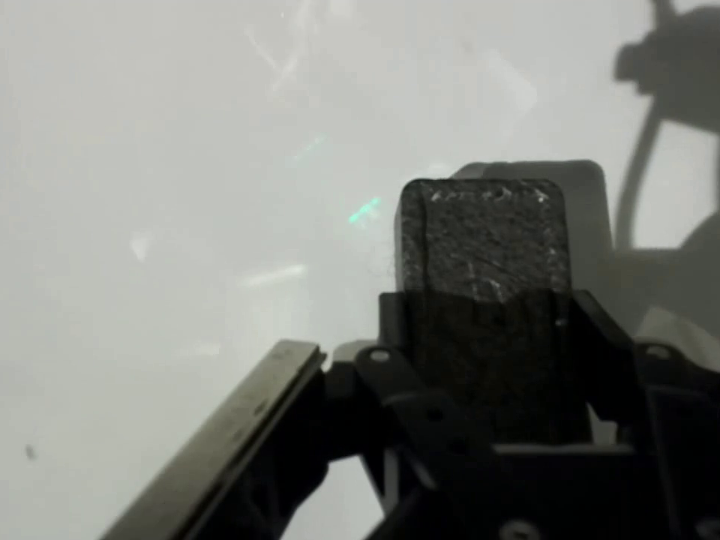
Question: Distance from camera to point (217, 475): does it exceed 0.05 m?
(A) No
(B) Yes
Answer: (B) Yes

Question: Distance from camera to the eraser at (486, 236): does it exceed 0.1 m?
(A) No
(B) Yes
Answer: (B) Yes

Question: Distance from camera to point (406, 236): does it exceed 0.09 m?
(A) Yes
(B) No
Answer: (A) Yes

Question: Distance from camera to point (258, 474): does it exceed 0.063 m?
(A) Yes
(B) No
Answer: (A) Yes

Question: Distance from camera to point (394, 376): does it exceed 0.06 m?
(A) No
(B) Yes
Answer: (B) Yes

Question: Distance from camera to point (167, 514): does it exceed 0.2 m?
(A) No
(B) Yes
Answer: (A) No

